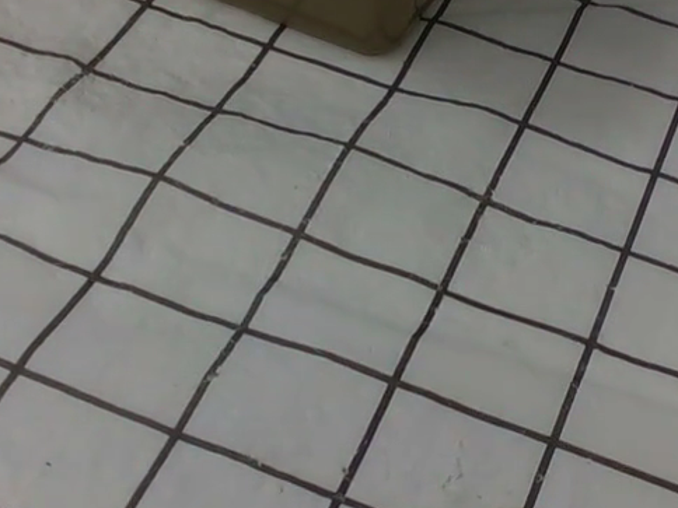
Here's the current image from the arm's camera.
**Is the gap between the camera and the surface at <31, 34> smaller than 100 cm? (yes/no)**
yes

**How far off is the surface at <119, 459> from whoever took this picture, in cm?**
roughly 34.5 cm

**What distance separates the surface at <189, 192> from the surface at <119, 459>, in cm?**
roughly 9.8 cm

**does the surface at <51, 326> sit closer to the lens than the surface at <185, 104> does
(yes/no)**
yes

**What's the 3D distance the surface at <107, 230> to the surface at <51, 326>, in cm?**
roughly 3.9 cm

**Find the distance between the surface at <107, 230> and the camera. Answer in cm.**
roughly 39.7 cm

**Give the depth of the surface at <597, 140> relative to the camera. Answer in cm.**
roughly 43.5 cm

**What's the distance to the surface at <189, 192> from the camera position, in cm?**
roughly 40.8 cm

